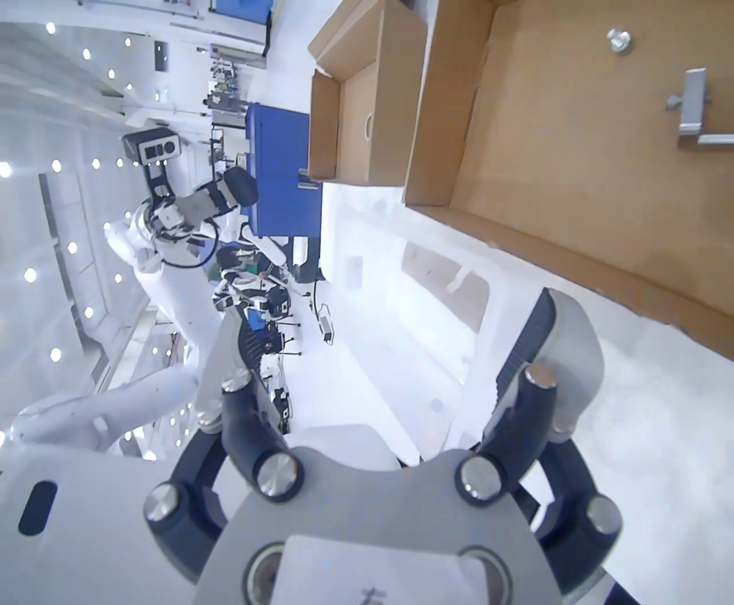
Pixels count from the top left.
Along the camera's viewing axis, the surface at (621,255) is 7.4 inches out.
The surface at (524,162) appears at a camera distance of 9.7 inches.
Of the surface at (340,39) and the surface at (293,224), the one nearer the lens is the surface at (340,39).
The estimated depth of the surface at (632,523) from the camera is 7.4 inches.
The vector from the surface at (621,255) to the surface at (632,523) has a length of 7.9 inches.
